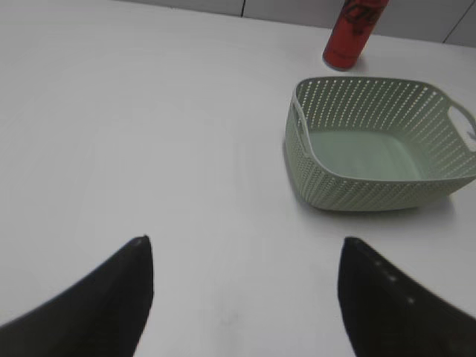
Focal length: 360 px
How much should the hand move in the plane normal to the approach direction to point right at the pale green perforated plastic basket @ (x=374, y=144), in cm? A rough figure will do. 18 to the right; 8 down
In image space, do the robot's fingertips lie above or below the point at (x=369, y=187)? below
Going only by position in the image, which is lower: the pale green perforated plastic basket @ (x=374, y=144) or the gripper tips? the gripper tips
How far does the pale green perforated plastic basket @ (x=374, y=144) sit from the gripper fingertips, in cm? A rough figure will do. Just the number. 44
